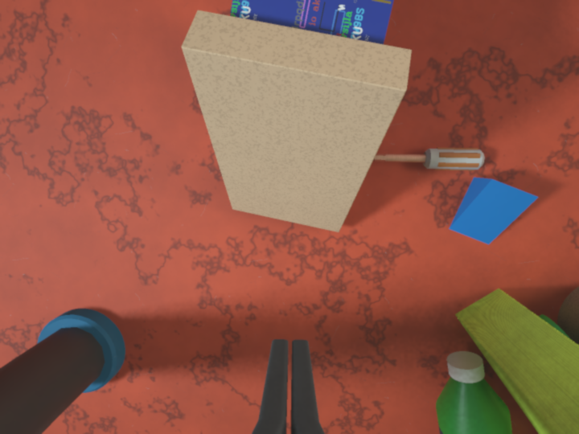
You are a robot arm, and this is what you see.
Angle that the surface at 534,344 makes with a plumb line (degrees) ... 0°
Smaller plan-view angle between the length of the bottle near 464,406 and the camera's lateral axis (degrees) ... 79°
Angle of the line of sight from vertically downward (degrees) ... 10°
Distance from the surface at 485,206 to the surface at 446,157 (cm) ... 6 centimetres
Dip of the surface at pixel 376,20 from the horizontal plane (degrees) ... 0°
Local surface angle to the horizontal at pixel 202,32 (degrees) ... 31°
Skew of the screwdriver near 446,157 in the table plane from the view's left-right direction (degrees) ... 1°
